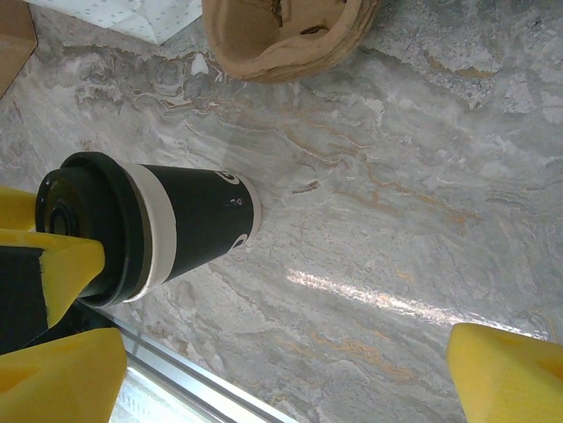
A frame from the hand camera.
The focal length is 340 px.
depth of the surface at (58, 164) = 18.7 inches
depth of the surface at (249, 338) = 12.1 inches
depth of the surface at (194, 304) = 13.6 inches
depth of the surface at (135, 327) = 16.4 inches
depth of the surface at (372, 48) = 8.4 inches
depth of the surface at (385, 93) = 8.3 inches
